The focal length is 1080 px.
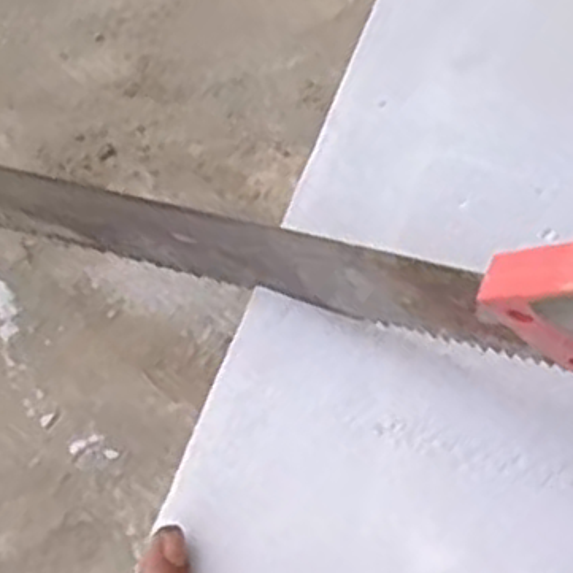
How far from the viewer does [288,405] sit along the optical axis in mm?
484

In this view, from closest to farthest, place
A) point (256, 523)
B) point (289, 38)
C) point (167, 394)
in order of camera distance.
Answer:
point (256, 523) < point (167, 394) < point (289, 38)

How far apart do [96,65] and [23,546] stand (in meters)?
0.308

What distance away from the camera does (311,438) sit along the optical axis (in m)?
0.477

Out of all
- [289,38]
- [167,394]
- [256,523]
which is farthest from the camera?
[289,38]

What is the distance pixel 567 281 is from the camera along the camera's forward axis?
37.1cm

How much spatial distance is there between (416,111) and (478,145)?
36 millimetres

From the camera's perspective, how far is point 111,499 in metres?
0.572

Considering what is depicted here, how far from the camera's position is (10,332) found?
607 mm

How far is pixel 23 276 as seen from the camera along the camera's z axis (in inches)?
24.49

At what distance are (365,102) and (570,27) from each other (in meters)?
0.120

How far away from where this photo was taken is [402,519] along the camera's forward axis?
0.467 m

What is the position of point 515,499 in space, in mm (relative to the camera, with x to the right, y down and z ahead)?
(100, 93, 471)

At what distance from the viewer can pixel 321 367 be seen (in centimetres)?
49.1

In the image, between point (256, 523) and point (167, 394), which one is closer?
point (256, 523)

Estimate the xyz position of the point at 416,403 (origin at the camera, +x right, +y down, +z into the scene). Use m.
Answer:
(0.059, 0.053, 0.486)

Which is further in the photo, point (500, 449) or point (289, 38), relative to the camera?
point (289, 38)

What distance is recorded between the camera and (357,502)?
0.468 m

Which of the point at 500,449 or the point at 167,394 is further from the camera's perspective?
the point at 167,394

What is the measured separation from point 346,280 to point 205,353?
6.68 inches

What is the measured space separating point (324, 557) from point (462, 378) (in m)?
0.102

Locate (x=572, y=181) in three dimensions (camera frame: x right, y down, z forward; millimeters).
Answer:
(142, -52, 535)

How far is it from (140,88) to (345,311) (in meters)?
0.266
